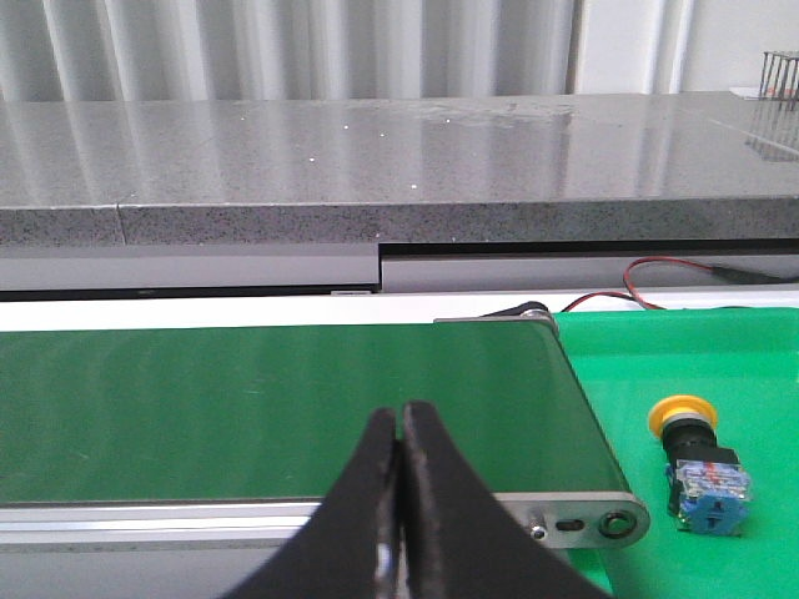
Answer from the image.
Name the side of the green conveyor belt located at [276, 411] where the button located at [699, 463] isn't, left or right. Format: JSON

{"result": "left"}

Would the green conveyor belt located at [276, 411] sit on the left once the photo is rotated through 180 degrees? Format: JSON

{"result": "no"}

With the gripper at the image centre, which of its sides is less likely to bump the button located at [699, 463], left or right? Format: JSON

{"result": "left"}

